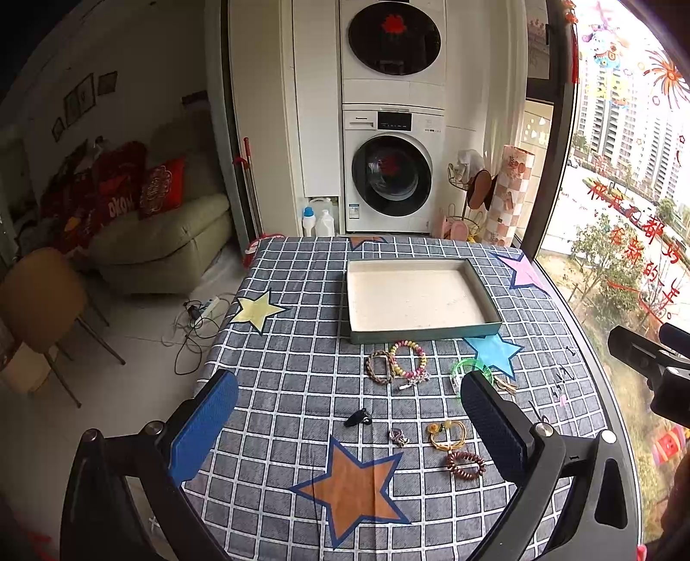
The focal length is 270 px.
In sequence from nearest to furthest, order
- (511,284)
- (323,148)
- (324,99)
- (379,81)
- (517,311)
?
(517,311) < (511,284) < (379,81) < (324,99) < (323,148)

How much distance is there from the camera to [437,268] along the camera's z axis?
607 mm

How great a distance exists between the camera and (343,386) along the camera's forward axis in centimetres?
40.1

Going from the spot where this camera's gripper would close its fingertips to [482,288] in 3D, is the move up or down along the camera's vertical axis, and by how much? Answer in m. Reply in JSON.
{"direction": "up", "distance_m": 0.050}

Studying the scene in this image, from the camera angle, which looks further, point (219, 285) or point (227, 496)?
point (219, 285)

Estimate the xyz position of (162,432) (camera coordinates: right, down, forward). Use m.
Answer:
(-0.061, 0.045, 0.064)

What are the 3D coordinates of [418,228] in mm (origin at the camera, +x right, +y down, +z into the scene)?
(476, -454, 1725)

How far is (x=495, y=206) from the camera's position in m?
1.146

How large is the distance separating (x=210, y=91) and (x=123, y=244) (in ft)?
3.039

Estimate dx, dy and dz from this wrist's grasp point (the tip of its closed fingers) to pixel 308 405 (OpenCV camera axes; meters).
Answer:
(-0.059, 0.131, 0.244)

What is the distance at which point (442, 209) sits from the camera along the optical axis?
161.7 centimetres

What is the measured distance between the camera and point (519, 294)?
0.543 meters

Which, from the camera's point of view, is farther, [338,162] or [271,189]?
[338,162]

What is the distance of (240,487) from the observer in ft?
0.897

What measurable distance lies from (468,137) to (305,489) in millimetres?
1783

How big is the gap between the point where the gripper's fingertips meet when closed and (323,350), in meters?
0.332

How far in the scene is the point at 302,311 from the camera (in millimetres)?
525

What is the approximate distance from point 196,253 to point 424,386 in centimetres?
116.6

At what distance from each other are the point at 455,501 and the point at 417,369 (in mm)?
225

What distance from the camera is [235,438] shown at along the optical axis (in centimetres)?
33.0

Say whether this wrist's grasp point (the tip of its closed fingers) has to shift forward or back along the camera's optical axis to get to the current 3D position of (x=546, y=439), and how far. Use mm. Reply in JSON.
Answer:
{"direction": "back", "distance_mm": 73}

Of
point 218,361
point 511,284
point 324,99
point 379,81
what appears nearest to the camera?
point 218,361

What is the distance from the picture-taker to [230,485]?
274 millimetres

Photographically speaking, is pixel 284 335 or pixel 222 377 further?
pixel 284 335

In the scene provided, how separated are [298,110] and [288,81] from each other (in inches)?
10.20

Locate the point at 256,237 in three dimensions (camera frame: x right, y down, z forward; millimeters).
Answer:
(-527, -330, 1455)

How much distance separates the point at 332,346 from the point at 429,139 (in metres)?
1.408
